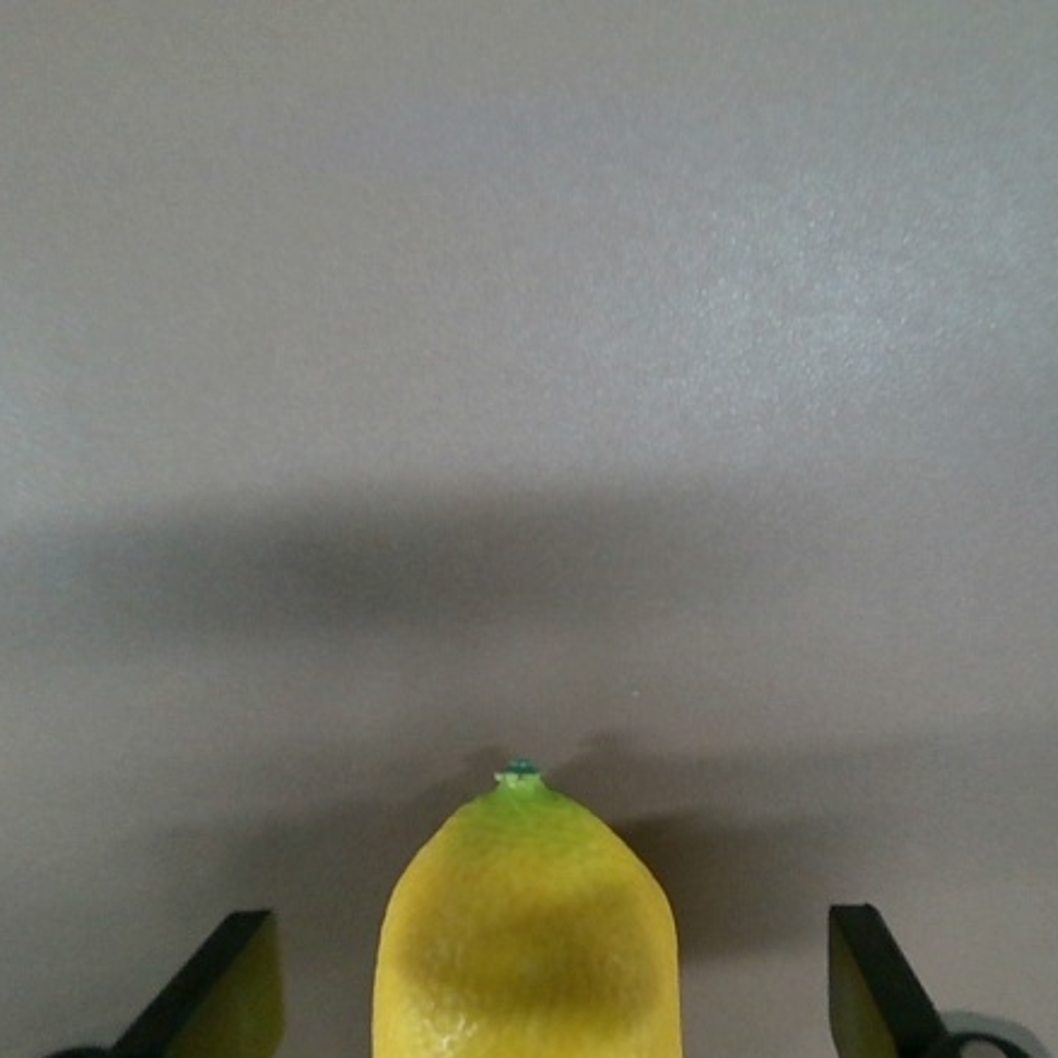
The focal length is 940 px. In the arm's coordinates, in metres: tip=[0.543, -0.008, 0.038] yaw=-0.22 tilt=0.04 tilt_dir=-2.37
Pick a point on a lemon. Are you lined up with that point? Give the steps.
Lemon: at (524, 1001)
Spot straight below the gripper: (556, 921)
Gap right in the picture ~ -0.005 m
Gap up in the picture ~ -0.007 m
Picture right, in the arm's axes = (cos(yaw), sin(yaw)) = (cos(-0.22), sin(-0.22)) = (0.976, -0.218)
Picture up, in the arm's axes = (-sin(yaw), cos(yaw)) = (0.218, 0.976)
Move = gap right * picture right + gap up * picture up = -0.005 * (0.976, -0.218) + (-0.007) * (0.218, 0.976) = (-0.006, -0.006) m
New position = tip + move = (0.543, -0.008) + (-0.006, -0.006) = (0.537, -0.014) m
Length of the move = sqrt((-0.006)**2 + (-0.006)**2) = 0.008 m
Lined up (within 0.02 m)? 0.008 < 0.02, so yes
